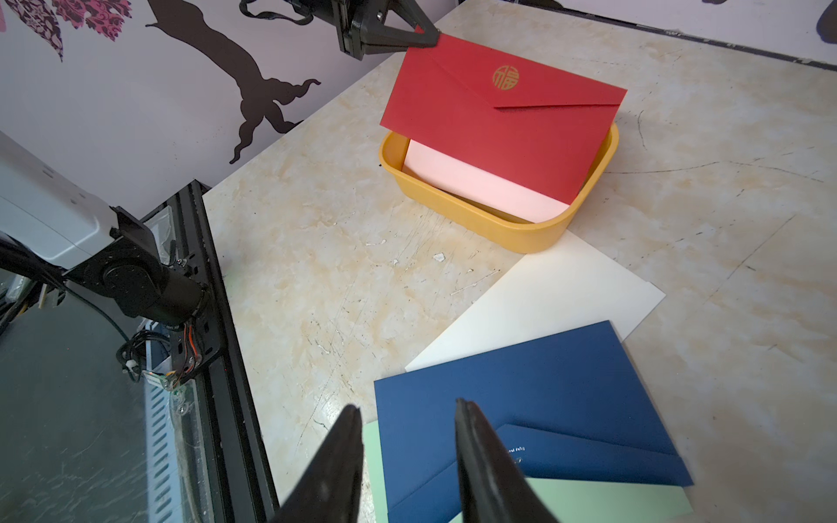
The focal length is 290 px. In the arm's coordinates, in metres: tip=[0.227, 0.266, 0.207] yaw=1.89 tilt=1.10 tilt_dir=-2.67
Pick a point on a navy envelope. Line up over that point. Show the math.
Navy envelope: at (520, 375)
Where the gripper would land: (475, 451)
Offset right in the picture ≈ 0.046 m
Offset up in the picture ≈ 0.053 m
Picture right, in the arm's axes = (cos(yaw), sin(yaw)) = (cos(1.89), sin(1.89)) = (-0.314, 0.949)
Picture up, in the arm's axes = (-sin(yaw), cos(yaw)) = (-0.949, -0.314)
Move = offset right × picture right + offset up × picture up = 0.046 × (-0.314, 0.949) + 0.053 × (-0.949, -0.314) = (-0.065, 0.027) m
New position = tip + move = (0.227, 0.266) + (-0.065, 0.027) = (0.162, 0.293) m
Distance to move = √((-0.065)² + 0.027²) = 0.070 m
Lined up before the move (within 0.02 m)? 0.070 ≥ 0.02, so no
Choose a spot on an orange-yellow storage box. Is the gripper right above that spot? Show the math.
Orange-yellow storage box: at (497, 227)
Where the gripper would land: (475, 451)
Offset right in the picture ≈ 0.046 m
Offset up in the picture ≈ 0.166 m
Picture right, in the arm's axes = (cos(yaw), sin(yaw)) = (cos(1.89), sin(1.89)) = (-0.314, 0.949)
Picture up, in the arm's axes = (-sin(yaw), cos(yaw)) = (-0.949, -0.314)
Move = offset right × picture right + offset up × picture up = 0.046 × (-0.314, 0.949) + 0.166 × (-0.949, -0.314) = (-0.172, -0.008) m
New position = tip + move = (0.227, 0.266) + (-0.172, -0.008) = (0.055, 0.258) m
Distance to move = √((-0.172)² + (-0.008)²) = 0.172 m
Lined up (within 0.02 m)? 0.172 ≥ 0.02, so no
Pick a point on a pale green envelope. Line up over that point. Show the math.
Pale green envelope: at (588, 498)
Where the gripper would land: (475, 451)
Offset right in the picture ≈ 0.077 m
Offset up in the picture ≈ -0.028 m
Picture right, in the arm's axes = (cos(yaw), sin(yaw)) = (cos(1.89), sin(1.89)) = (-0.314, 0.949)
Picture up, in the arm's axes = (-sin(yaw), cos(yaw)) = (-0.949, -0.314)
Move = offset right × picture right + offset up × picture up = 0.077 × (-0.314, 0.949) + (-0.028) × (-0.949, -0.314) = (0.002, 0.082) m
New position = tip + move = (0.227, 0.266) + (0.002, 0.082) = (0.229, 0.348) m
Distance to move = √(0.002² + 0.082²) = 0.082 m
Lined up before the move (within 0.02 m)? 0.082 ≥ 0.02, so no
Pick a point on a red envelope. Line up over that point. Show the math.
Red envelope: at (497, 122)
Where the gripper would land: (475, 451)
Offset right in the picture ≈ 0.064 m
Offset up in the picture ≈ 0.263 m
Picture right, in the arm's axes = (cos(yaw), sin(yaw)) = (cos(1.89), sin(1.89)) = (-0.314, 0.949)
Picture up, in the arm's axes = (-sin(yaw), cos(yaw)) = (-0.949, -0.314)
Move = offset right × picture right + offset up × picture up = 0.064 × (-0.314, 0.949) + 0.263 × (-0.949, -0.314) = (-0.270, -0.022) m
New position = tip + move = (0.227, 0.266) + (-0.270, -0.022) = (-0.043, 0.244) m
Distance to move = √((-0.270)² + (-0.022)²) = 0.271 m
Lined up before the move (within 0.02 m)? 0.271 ≥ 0.02, so no
